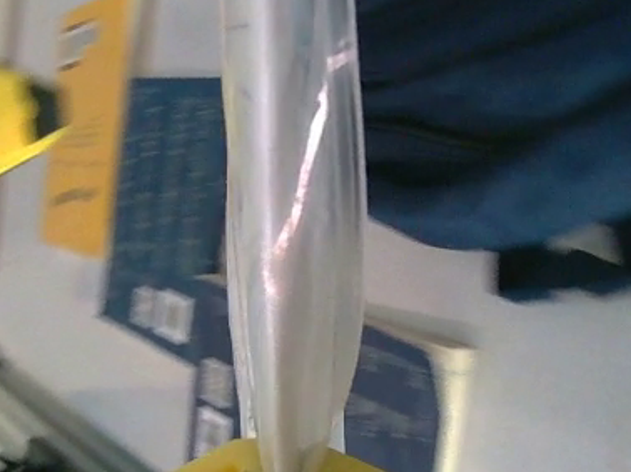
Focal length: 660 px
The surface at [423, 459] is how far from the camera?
0.284 m.

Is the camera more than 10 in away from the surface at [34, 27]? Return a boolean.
True

